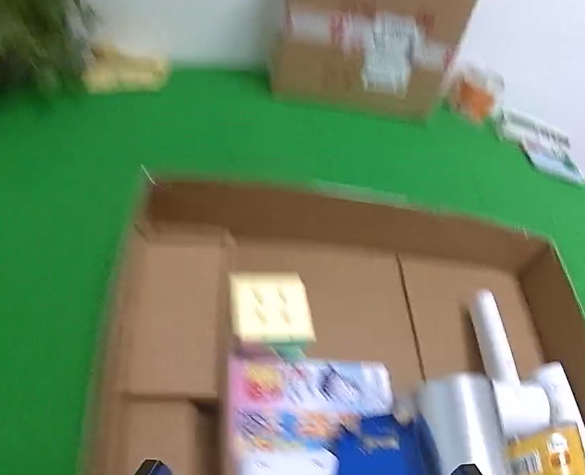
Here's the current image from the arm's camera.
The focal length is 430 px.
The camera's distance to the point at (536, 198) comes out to 26.1 in.
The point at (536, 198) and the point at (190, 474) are 27.1 in apart.
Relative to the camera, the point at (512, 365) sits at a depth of 13.5 in.
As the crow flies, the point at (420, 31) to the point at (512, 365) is 21.1 in.
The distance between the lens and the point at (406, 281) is 17.2 in.
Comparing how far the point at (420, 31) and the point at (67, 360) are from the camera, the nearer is the point at (67, 360).
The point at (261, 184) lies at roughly 15.7 in from the camera.
